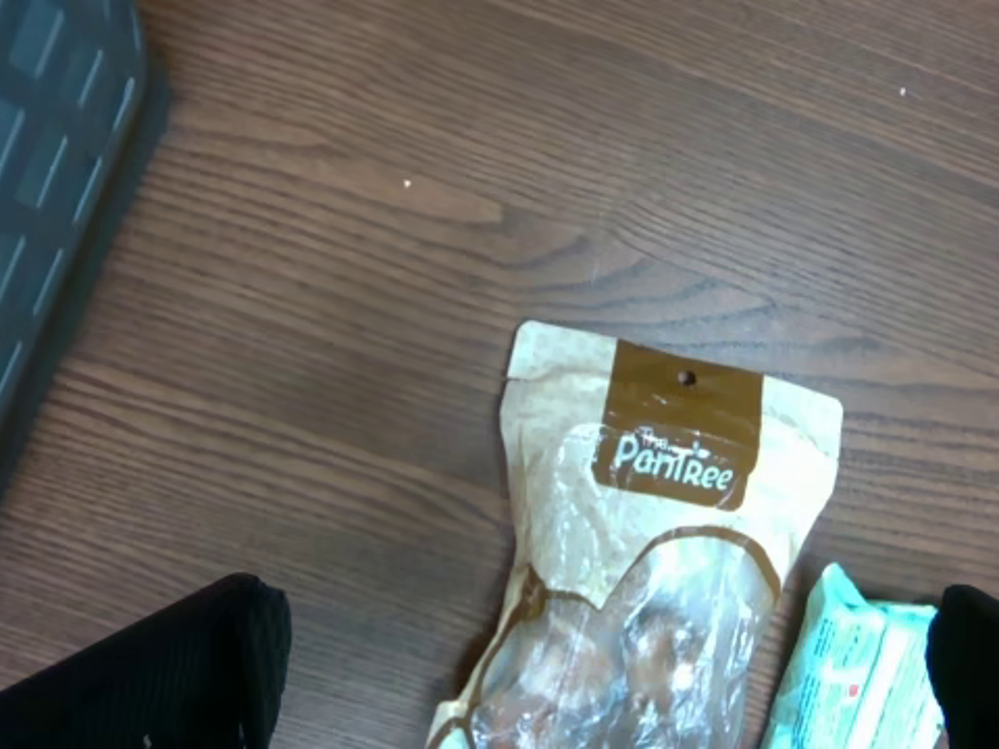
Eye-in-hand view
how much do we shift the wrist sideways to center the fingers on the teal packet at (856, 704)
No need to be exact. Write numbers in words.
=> One hundred nine millimetres to the right.
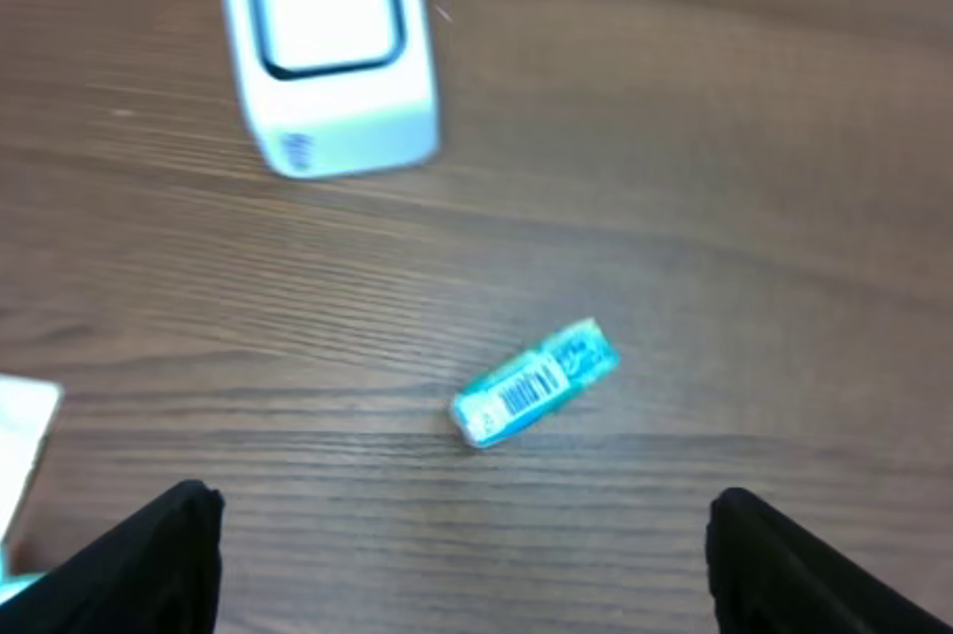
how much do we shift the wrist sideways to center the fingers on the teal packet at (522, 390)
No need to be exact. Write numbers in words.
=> Sixteen millimetres to the right.
